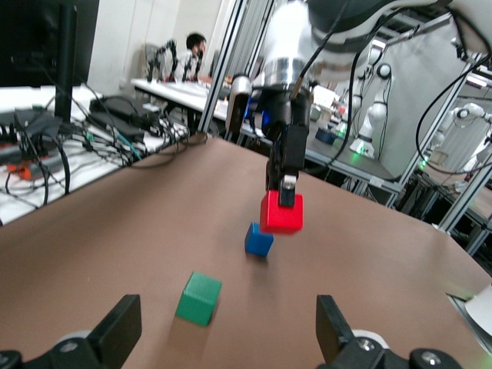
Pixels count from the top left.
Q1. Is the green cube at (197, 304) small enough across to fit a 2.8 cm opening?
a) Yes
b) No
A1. b)

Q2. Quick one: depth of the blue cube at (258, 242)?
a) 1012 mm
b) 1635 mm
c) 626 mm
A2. c)

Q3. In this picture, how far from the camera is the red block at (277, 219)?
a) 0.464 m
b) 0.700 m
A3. a)

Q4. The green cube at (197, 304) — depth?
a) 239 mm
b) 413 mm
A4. b)

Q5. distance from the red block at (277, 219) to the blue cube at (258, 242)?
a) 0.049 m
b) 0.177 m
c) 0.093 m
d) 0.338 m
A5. b)

